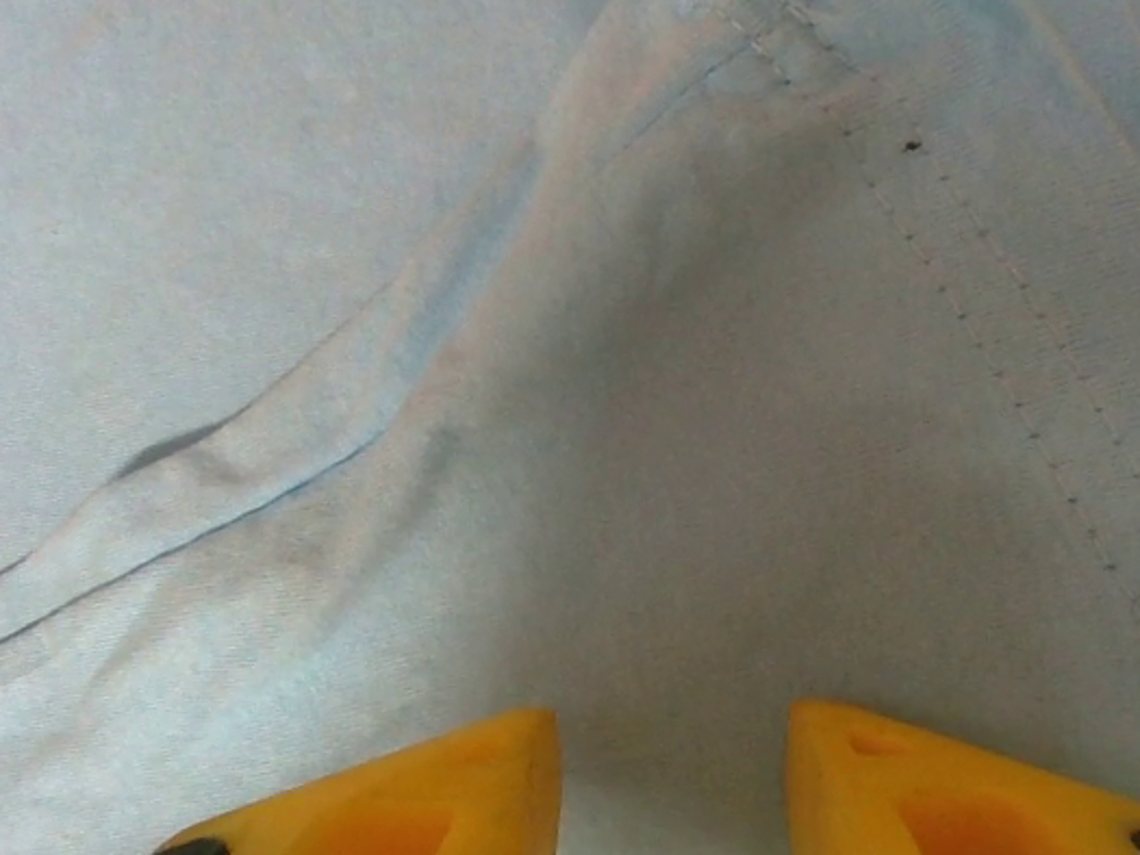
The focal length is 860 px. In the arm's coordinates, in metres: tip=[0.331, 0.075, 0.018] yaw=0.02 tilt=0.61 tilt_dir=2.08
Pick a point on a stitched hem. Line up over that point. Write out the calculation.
Stitched hem: pixel (1043, 339)
Where the gripper would land: (688, 733)
Gap right in the picture ≈ 0.040 m
Gap up in the picture ≈ 0.044 m
Picture right, in the arm's axes = (cos(yaw), sin(yaw)) = (cos(0.02), sin(0.02)) = (1.000, 0.020)
Picture up, in the arm's axes = (-sin(yaw), cos(yaw)) = (-0.020, 1.000)
Move = gap right × picture right + gap up × picture up = 0.040 × (1.000, 0.020) + 0.044 × (-0.020, 1.000) = (0.039, 0.045) m
New position = tip + move = (0.331, 0.075) + (0.039, 0.045) = (0.370, 0.120) m
Length of the move = √(0.039² + 0.045²) = 0.060 m
Lined up before moving (within 0.02 m)? 0.060 ≥ 0.02, so no
